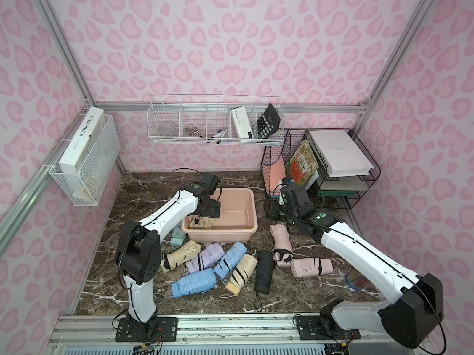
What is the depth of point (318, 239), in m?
0.552
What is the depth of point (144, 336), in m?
0.676
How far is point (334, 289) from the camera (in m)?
0.832
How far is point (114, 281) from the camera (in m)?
0.861
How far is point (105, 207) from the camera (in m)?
1.106
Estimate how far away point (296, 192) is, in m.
0.588
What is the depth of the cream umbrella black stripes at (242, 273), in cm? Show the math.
Edges: (231, 292), (253, 254)
Physical size ≈ 16.2 cm
Size in the image = √((253 - 231)² + (292 - 254)²) = 44 px
Focal length ≈ 220 px
Distance = focal length × physical size / size in the image = 220 × 16.2 / 44 = 81.0 cm
